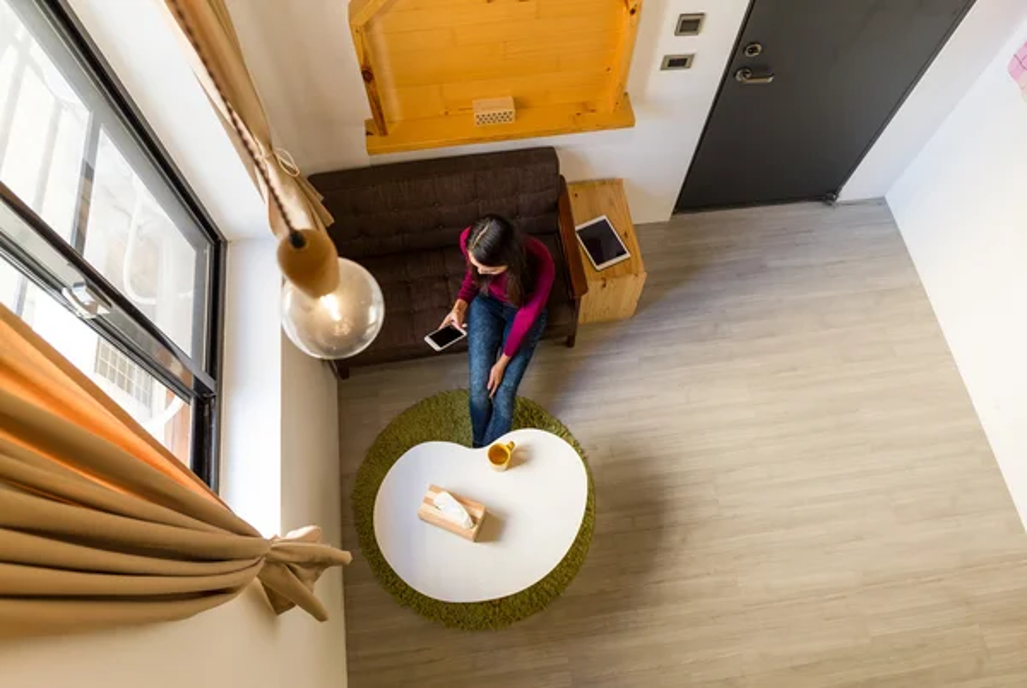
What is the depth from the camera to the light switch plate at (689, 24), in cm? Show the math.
Edge pixels: (676, 24), (702, 24)
True size across the view ≈ 10.8 cm
Size in the image = 702 - 676 = 26 px
Focal length ≈ 740 px
Depth = focal length · true size / size in the image = 740 · 10.8 / 26 = 307.4 cm
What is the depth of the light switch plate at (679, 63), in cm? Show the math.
Edge pixels: (661, 63), (693, 61)
True size across the view ≈ 13.7 cm
Size in the image = √((693 - 661)² + (63 - 61)²) = 32 px
Depth = focal length · true size / size in the image = 740 · 13.7 / 32 = 316.8 cm
